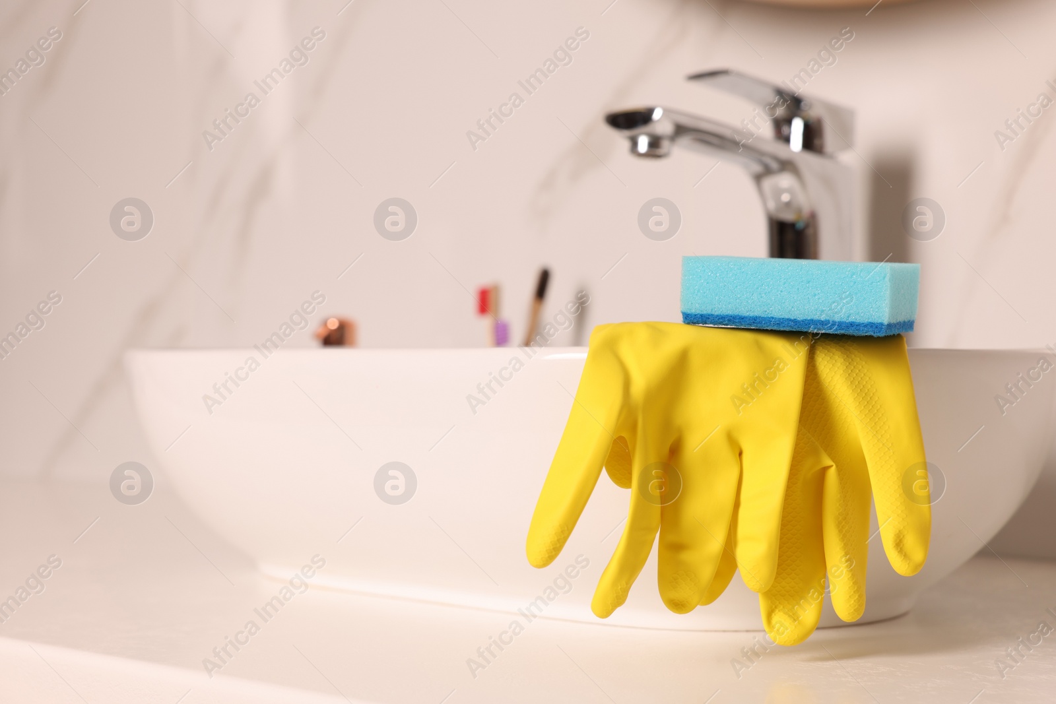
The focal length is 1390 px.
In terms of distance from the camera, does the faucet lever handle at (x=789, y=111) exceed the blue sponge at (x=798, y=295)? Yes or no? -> Yes.
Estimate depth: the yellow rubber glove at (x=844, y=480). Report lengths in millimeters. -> The camera is 552 mm from the yellow rubber glove at (x=844, y=480).
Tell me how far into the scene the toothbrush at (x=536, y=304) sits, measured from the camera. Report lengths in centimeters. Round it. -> I'd say 90 cm.
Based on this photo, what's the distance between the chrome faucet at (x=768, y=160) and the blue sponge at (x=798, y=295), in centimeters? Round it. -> Estimated: 24 cm.
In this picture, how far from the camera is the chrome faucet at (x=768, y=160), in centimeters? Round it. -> I'd estimate 76 cm.
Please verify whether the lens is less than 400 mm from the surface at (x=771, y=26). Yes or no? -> No.
